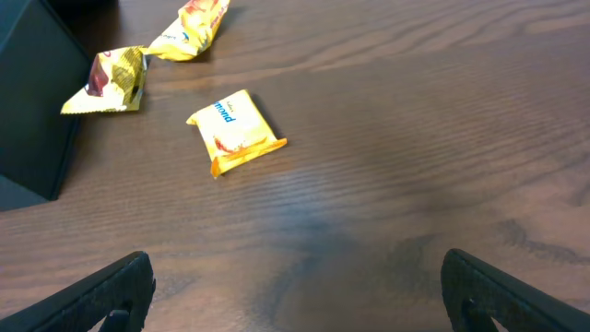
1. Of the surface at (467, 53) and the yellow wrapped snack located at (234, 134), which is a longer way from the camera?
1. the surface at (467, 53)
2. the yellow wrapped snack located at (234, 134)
1. the surface at (467, 53)
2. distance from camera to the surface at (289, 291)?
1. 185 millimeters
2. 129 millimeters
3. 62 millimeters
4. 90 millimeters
1. 185 millimeters
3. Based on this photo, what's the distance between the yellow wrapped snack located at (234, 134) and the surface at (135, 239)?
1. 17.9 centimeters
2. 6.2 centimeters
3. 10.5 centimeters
3. 10.5 centimeters
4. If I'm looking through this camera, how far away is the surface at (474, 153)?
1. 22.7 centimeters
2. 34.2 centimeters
1. 22.7 centimeters
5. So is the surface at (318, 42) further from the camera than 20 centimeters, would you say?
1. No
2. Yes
2. Yes
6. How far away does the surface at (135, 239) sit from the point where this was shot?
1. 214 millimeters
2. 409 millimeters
1. 214 millimeters
